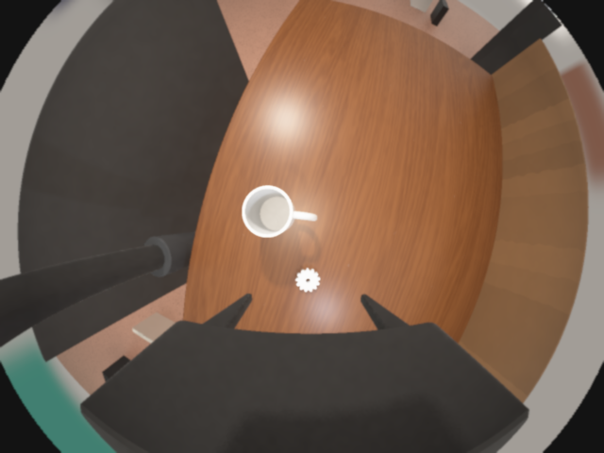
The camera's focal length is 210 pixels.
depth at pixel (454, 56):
36.0 centimeters
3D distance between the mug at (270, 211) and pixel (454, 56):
75.1 centimeters
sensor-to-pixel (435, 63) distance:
36.3 centimeters
